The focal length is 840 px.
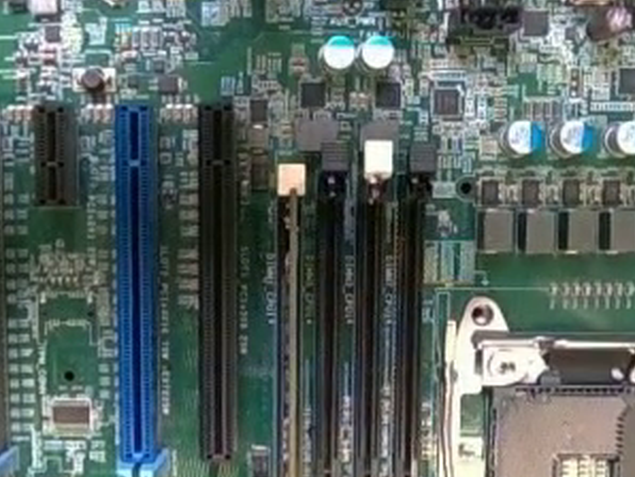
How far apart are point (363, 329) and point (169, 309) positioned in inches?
1.98

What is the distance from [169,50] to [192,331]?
72 mm

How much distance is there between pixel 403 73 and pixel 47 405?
0.126 m

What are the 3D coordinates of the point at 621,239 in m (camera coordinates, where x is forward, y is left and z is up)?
(0.216, -0.075, -0.001)

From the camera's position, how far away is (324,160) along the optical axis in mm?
198

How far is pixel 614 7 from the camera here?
8.68 inches

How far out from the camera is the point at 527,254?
0.727 ft

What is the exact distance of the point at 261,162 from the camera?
0.216 m

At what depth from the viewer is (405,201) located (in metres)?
0.213

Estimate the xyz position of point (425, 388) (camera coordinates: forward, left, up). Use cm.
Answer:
(22.0, -2.8, -3.9)

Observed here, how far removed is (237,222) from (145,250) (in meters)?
0.025

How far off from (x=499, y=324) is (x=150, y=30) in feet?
0.383

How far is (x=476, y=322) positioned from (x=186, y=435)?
0.081 m

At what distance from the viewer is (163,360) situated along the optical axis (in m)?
0.216

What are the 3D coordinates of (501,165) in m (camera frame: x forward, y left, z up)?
(0.220, -0.046, 0.018)

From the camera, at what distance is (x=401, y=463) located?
0.218 meters

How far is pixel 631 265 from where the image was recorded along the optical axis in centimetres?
22.3

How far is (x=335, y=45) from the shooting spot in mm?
208
